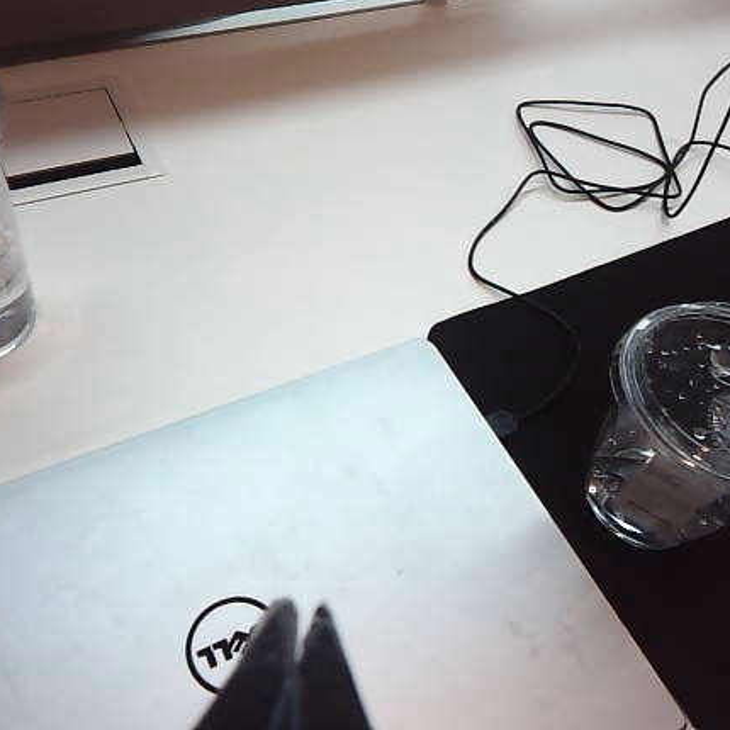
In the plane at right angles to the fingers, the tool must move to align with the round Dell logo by 56 millimetres to the left and 201 millimetres down.
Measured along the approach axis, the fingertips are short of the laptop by 198 millimetres.
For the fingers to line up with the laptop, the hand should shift 70 millimetres to the left.
